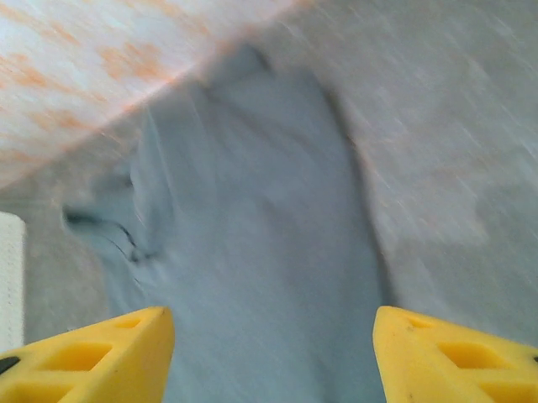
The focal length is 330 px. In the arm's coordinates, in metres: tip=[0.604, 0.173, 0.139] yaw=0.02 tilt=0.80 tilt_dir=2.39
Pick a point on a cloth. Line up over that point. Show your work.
Cloth: pixel (230, 222)
Where the gripper would land: (391, 274)
Error right in the picture: about -0.118 m
Error up in the picture: about 0.028 m
Picture right, in the arm's axes = (cos(yaw), sin(yaw)) = (cos(0.02), sin(0.02)) = (1.000, 0.020)
Picture up, in the arm's axes = (-sin(yaw), cos(yaw)) = (-0.020, 1.000)
Move = error right * picture right + error up * picture up = -0.118 * (1.000, 0.020) + 0.028 * (-0.020, 1.000) = (-0.119, 0.026) m
New position = tip + move = (0.604, 0.173) + (-0.119, 0.026) = (0.485, 0.199) m
Length of the move = sqrt((-0.119)^2 + 0.026^2) = 0.122 m
Lined up before moving (within 0.02 m)? 0.122 >= 0.02, so no
